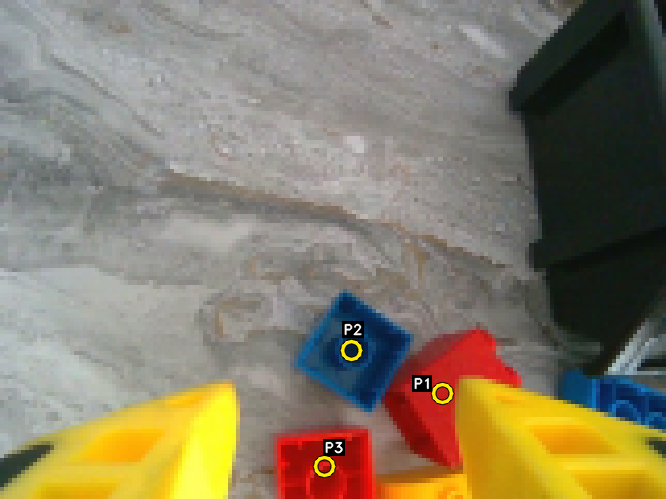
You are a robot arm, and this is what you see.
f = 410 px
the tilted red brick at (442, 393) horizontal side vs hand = Right
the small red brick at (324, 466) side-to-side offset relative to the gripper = Left by 0.006m
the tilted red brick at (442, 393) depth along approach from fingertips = 0.037m
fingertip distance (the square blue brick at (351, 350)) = 0.061m
